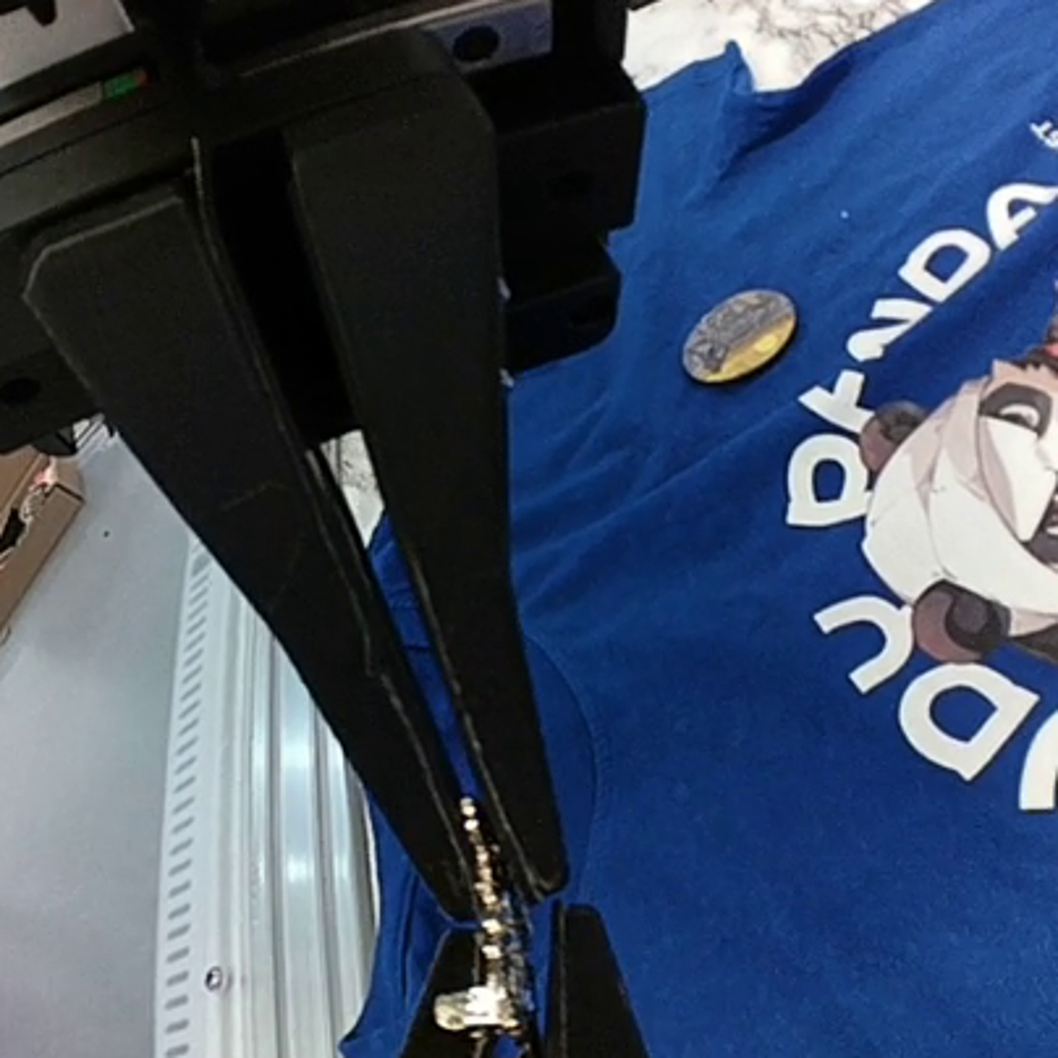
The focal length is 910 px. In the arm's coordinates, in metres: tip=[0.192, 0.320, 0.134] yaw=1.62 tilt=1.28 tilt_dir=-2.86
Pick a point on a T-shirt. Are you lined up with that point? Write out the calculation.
T-shirt: pixel (936, 632)
Where the gripper would land if it went straight down: (828, 1041)
Gap right in the image: about 0.046 m
Gap up in the image: about 0.088 m
Image right, in the arm's axes = (cos(yaw), sin(yaw)) = (cos(1.62), sin(1.62)) = (-0.049, 0.999)
Image up, in the arm's axes = (-sin(yaw), cos(yaw)) = (-0.999, -0.049)
Move = gap right * image right + gap up * image up = 0.046 * (-0.049, 0.999) + 0.088 * (-0.999, -0.049) = (-0.090, 0.042) m
New position = tip + move = (0.192, 0.320) + (-0.090, 0.042) = (0.102, 0.362) m
Length of the move = sqrt((-0.090)^2 + 0.042^2) = 0.099 m
Lined up (within 0.02 m)? 0.099 >= 0.02, so no
